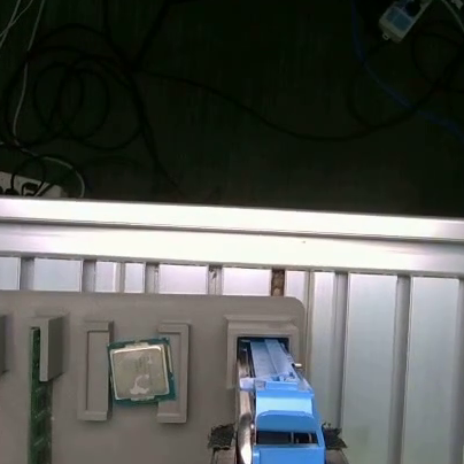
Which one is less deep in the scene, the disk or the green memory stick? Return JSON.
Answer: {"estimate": "disk"}
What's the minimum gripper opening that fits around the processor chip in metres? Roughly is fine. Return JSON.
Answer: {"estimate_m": 0.04}
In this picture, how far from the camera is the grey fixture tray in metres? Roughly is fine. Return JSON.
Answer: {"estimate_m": 0.27}
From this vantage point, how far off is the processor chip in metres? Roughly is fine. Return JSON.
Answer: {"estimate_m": 0.26}
